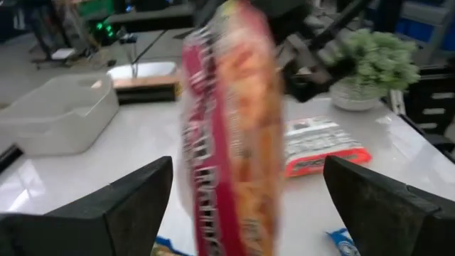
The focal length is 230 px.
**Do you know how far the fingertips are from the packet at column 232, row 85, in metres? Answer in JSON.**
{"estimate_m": 0.045}

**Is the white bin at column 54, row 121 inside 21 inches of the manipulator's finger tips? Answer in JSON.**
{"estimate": true}

